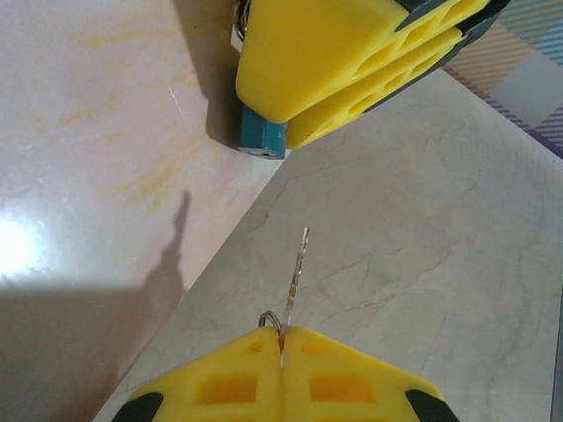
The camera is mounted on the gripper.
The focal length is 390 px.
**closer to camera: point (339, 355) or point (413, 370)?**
point (339, 355)

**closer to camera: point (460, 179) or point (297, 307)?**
point (297, 307)

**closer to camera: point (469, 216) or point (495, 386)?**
point (495, 386)

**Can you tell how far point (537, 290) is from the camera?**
0.343 meters

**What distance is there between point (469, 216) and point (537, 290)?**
0.085 meters

